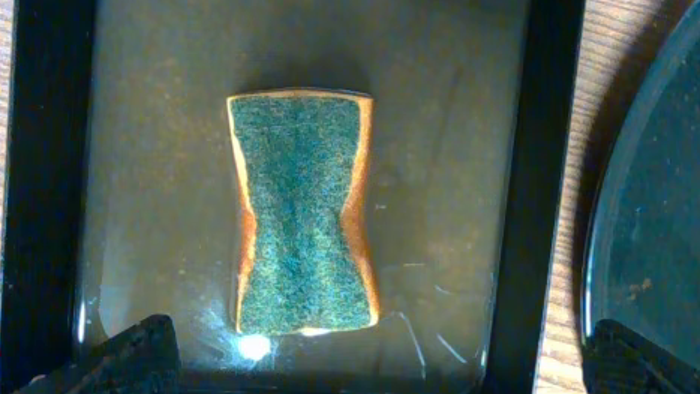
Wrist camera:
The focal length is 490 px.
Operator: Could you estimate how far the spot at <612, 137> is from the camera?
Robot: 20.7 centimeters
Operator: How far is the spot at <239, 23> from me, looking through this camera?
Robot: 19.6 centimeters
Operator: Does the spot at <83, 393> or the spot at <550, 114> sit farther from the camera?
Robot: the spot at <550, 114>
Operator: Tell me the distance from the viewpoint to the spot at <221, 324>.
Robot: 21.1 centimeters
